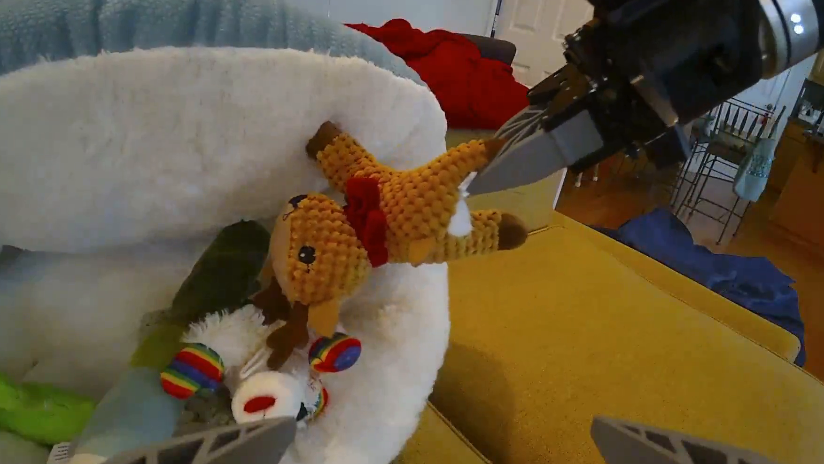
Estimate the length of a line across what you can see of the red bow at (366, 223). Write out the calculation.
Actual size: about 5.4 cm
Edges: (357, 177), (375, 267)
Size in the image = sqrt((375 - 357)^2 + (267 - 177)^2) = 92 px
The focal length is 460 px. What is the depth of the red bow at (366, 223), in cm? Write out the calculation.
Distance = focal length * actual size / size in the image = 460 * 5.4 / 92 = 27.0 cm
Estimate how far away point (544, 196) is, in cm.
98.6
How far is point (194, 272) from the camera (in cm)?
31.3
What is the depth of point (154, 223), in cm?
26.1
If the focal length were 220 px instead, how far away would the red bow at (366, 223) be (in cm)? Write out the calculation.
Distance = focal length * actual size / size in the image = 220 * 5.4 / 92 = 12.9 cm
